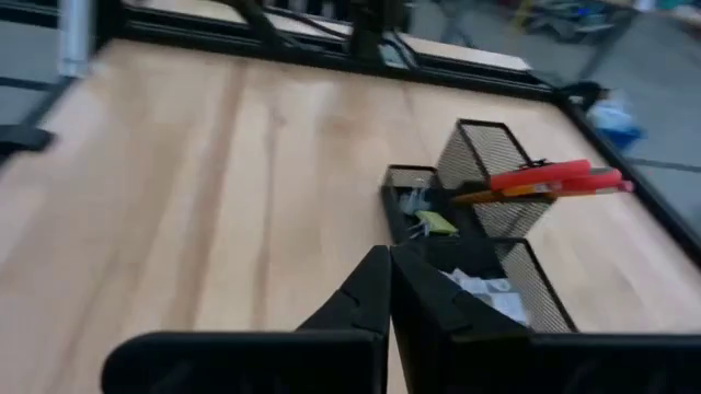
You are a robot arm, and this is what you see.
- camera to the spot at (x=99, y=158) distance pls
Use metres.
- 0.315 metres
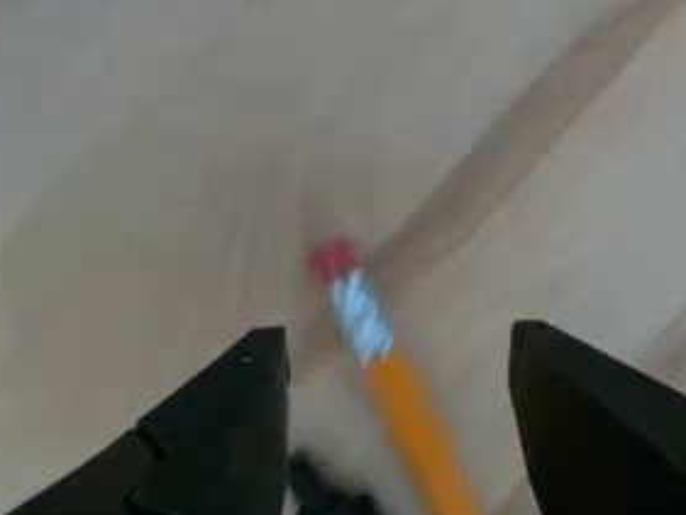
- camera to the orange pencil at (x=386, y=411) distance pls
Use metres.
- 0.137 metres
